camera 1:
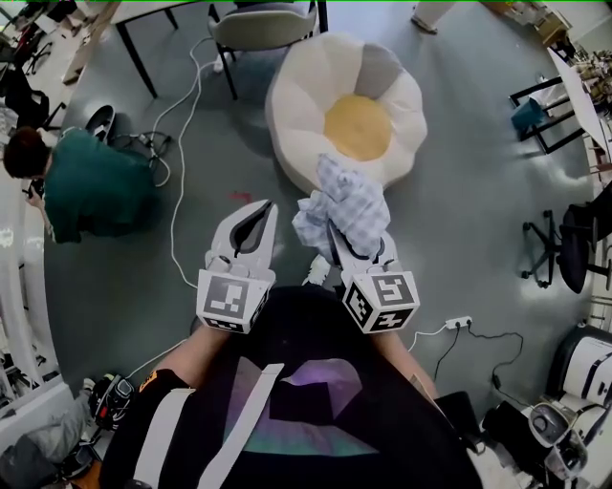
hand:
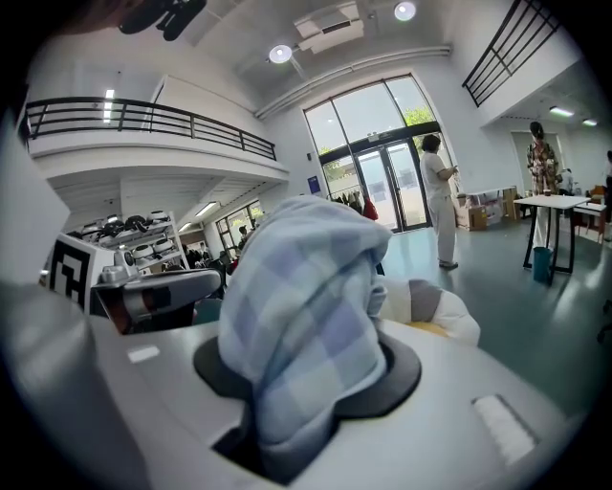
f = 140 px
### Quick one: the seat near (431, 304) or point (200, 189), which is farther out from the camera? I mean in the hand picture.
Point (200, 189).

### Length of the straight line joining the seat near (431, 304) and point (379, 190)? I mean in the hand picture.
3.34 m.

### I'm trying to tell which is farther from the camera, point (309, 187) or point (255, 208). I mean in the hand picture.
Point (255, 208).

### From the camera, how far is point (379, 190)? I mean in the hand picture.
3.41 m.

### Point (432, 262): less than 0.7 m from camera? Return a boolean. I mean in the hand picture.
False

